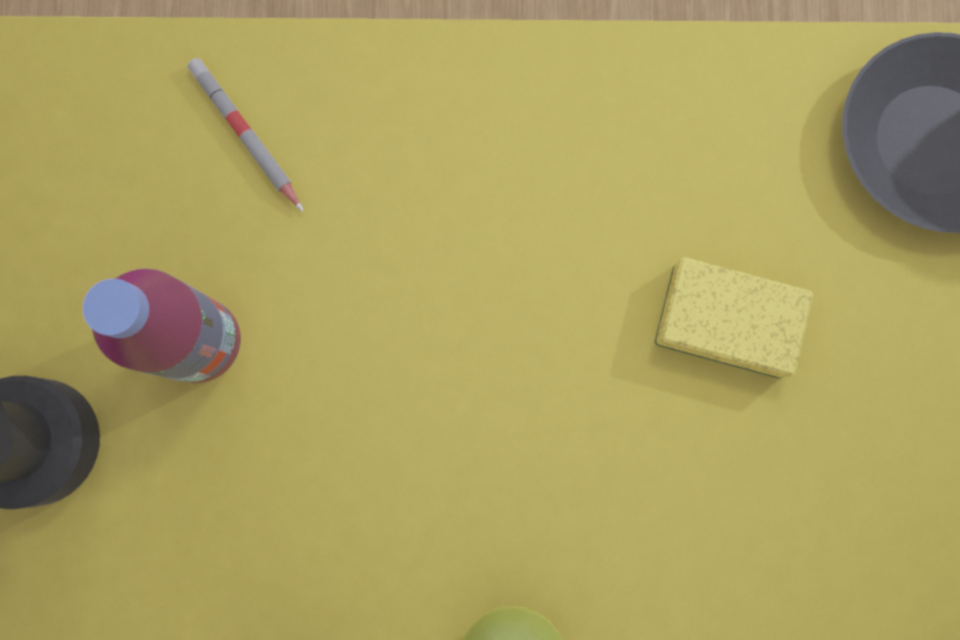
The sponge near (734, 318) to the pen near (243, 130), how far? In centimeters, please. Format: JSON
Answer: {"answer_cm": 36.0}
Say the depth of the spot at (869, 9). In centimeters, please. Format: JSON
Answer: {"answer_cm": 132.9}
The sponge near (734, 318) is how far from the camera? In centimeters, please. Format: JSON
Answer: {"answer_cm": 57.8}
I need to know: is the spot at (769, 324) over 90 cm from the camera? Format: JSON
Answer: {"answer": false}
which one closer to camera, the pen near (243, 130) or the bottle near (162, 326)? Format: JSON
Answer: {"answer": "bottle"}
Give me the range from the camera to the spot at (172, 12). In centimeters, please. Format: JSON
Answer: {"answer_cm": 133.1}
